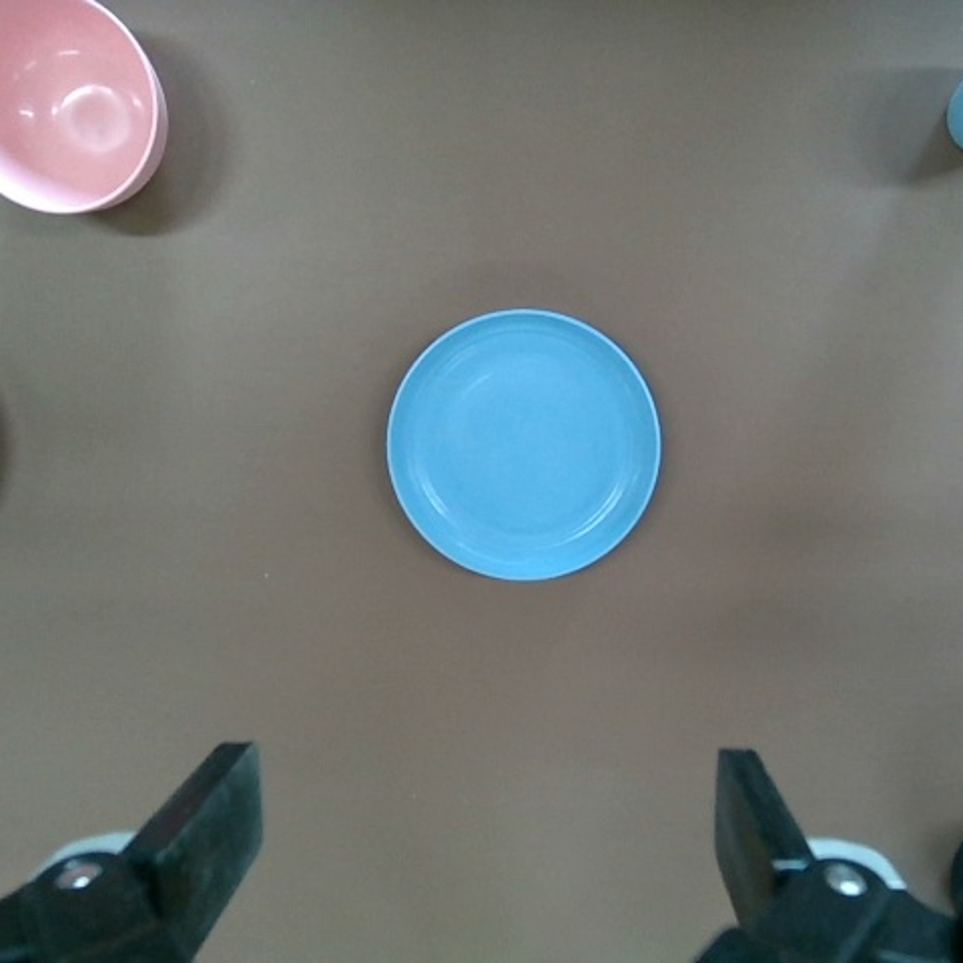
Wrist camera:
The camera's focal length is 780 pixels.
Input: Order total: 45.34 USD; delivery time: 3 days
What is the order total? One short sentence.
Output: The order total is 45.34 USD.
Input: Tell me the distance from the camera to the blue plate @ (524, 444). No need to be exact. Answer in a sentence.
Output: The range from the camera to the blue plate @ (524, 444) is 58 cm.
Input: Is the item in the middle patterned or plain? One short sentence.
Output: It is plain and glossy, with no printed pattern.
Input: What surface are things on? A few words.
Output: A plain brown surface
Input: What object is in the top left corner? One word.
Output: Bowl
